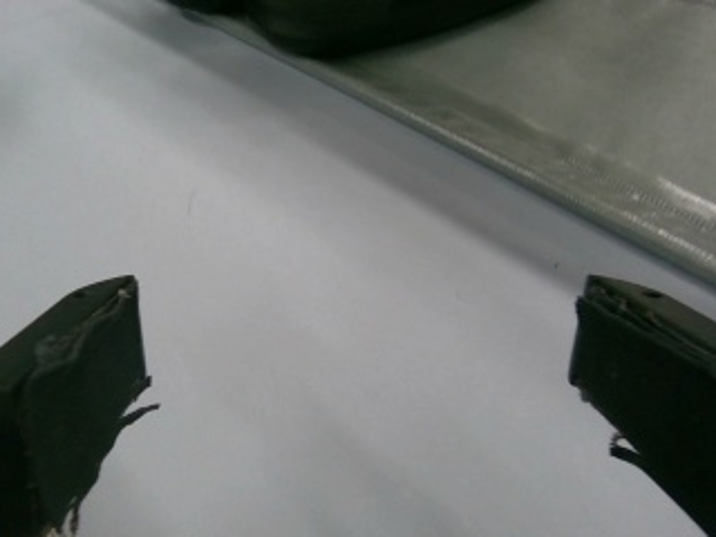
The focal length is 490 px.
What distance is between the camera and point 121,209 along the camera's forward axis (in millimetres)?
236

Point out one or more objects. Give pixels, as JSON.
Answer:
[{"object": "black shoe", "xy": [368, 16]}]

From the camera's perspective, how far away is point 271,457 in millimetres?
169

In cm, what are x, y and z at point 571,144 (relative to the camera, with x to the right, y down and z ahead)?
(11.1, -6.5, 26.5)

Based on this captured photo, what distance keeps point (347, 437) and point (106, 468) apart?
8.6 cm

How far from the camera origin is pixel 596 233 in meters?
0.23

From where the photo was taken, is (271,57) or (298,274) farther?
(271,57)

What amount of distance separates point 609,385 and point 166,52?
0.34 meters

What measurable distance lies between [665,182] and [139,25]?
35.1 cm

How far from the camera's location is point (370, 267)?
21.9 centimetres

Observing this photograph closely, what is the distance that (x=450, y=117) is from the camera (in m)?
0.27

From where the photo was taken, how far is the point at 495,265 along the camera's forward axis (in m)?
0.22

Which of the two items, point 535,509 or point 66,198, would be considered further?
point 66,198

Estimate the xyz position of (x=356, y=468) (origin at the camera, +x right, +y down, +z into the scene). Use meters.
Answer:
(-0.001, 0.069, 0.168)

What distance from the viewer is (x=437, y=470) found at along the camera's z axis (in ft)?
0.55

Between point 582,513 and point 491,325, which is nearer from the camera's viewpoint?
point 582,513

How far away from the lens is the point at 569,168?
252 mm

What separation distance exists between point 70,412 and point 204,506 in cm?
11.1
